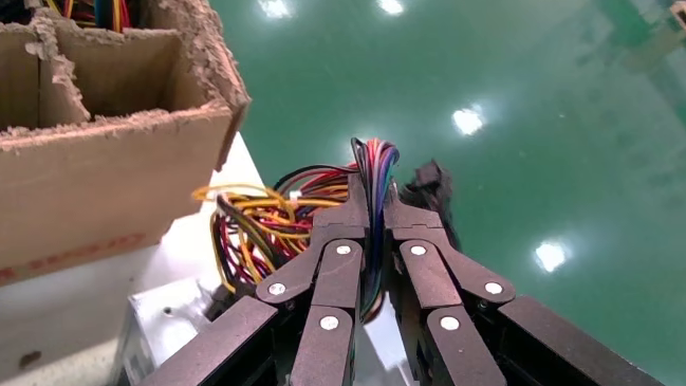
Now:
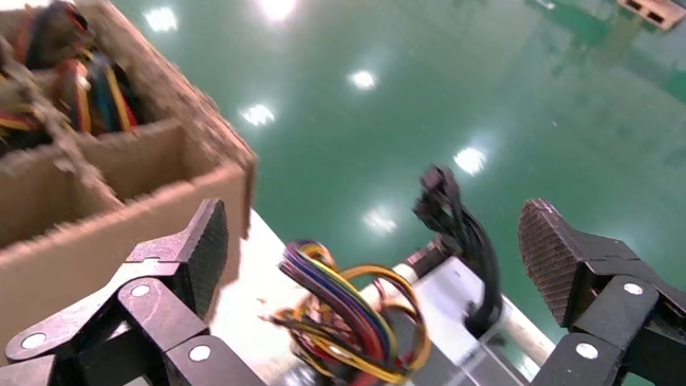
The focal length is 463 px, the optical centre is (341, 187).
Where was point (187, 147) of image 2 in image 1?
[179, 61]
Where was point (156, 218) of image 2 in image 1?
[119, 142]
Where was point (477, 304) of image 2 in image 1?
hidden
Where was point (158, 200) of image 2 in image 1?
[128, 125]
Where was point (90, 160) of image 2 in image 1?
[64, 49]
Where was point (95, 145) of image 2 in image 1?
[75, 33]
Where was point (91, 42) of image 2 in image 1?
out of view
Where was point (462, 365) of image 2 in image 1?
[391, 368]
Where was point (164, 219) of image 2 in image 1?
[130, 144]
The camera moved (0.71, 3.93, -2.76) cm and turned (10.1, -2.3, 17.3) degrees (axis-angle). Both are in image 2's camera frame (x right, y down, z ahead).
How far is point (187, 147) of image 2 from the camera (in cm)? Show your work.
Match in image 1: (179, 61)
Lens distortion: small
With the camera's turn undone = (179, 61) rotated by (-10.1, 2.3, -17.3) degrees = (186, 194)
Disparity in y = 194 - 147 = 47 px
Pixels from centre = 194 - 187 = 7 px
Depth = (focal length * move down - pixels from centre * move ahead) / disparity = (463 * 3.93 - 7 * (-2.76)) / 47 = (1819.59 - (-19.32)) / 47 = 1838.91 / 47 = 39.1 cm
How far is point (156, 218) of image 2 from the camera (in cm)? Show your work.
Match in image 1: (119, 142)
Lens distortion: small
With the camera's turn undone = (119, 142) rotated by (-10.1, 2.3, -17.3) degrees = (148, 288)
Disparity in y = 288 - 218 = 70 px
Pixels from centre = 288 - 187 = 101 px
Depth = (focal length * move down - pixels from centre * move ahead) / disparity = (463 * 3.93 - 101 * (-2.76)) / 70 = (1819.59 - (-278.76)) / 70 = 2098.35 / 70 = 30.0 cm
